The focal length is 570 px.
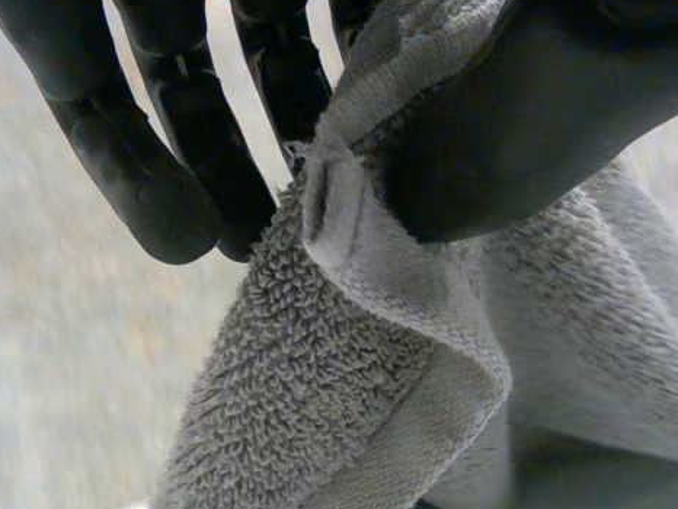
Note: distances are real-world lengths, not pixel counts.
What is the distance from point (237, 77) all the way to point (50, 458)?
40.1 centimetres

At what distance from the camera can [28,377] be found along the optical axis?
1.647 feet

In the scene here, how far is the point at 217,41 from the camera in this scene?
22.76 inches

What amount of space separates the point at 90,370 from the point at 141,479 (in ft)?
0.367

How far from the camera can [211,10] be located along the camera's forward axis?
57.7 cm

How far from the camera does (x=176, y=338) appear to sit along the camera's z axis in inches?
21.41

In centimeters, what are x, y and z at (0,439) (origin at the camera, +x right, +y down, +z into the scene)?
(-29.4, 16.2, 49.1)

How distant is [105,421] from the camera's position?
20.39 inches

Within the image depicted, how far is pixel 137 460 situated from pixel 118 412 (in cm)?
4.8

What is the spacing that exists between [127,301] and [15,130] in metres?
0.184

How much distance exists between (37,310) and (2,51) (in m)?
0.236

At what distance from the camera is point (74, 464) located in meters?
0.507

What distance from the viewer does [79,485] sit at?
50.6 centimetres

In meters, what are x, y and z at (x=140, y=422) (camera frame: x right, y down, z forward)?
(-0.185, 0.156, 0.527)

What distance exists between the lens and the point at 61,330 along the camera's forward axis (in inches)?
20.22

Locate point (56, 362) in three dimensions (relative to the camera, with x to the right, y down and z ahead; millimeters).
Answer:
(-254, 98, 510)

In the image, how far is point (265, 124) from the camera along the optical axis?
23.06 inches
